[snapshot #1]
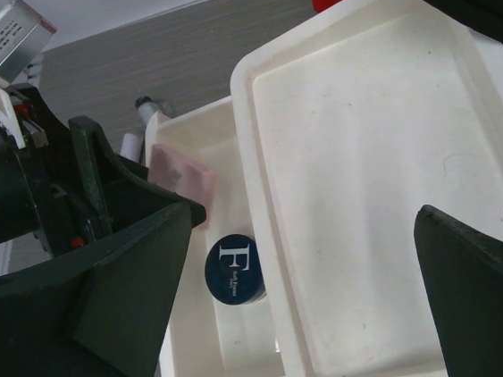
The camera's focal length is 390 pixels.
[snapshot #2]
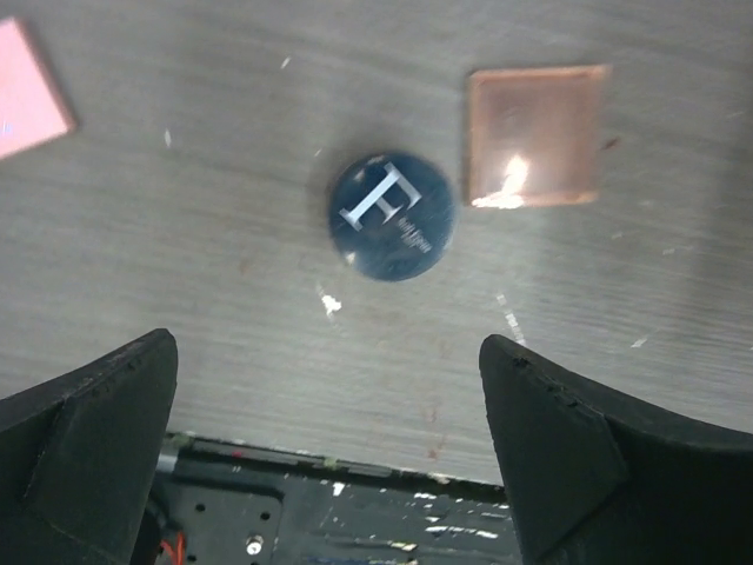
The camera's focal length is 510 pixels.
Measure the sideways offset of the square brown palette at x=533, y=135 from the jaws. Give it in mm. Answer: 105 millimetres right
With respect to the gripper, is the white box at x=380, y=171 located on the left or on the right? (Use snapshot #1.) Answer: right
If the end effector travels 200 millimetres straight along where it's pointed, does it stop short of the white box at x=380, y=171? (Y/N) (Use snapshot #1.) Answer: N
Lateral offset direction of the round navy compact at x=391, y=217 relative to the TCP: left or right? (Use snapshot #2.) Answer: right
